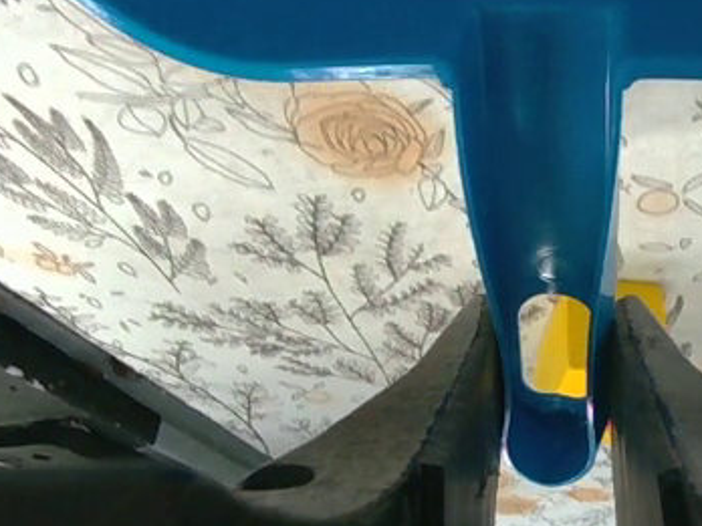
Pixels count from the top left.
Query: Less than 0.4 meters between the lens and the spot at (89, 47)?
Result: yes
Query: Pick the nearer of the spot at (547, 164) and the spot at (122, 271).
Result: the spot at (547, 164)
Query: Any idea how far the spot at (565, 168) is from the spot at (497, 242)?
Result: approx. 0.014 meters
